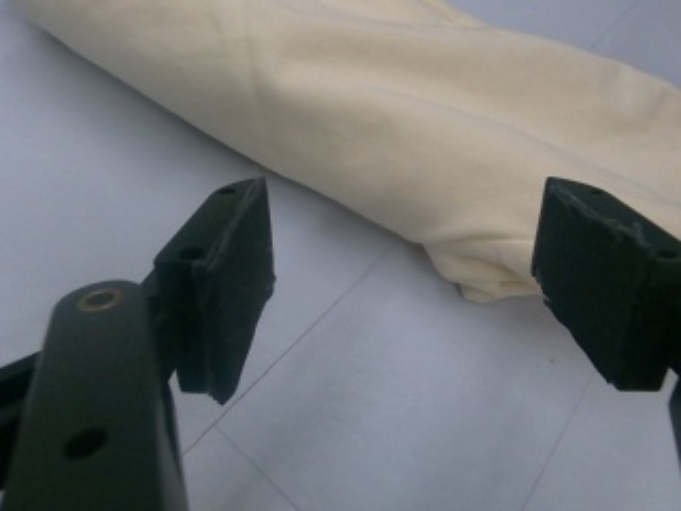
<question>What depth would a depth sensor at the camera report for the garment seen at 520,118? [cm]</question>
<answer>~19.5 cm</answer>
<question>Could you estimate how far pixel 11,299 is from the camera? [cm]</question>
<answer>~15.6 cm</answer>
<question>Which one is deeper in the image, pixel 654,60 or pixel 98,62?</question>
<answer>pixel 654,60</answer>
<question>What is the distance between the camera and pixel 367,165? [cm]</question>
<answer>~16.7 cm</answer>
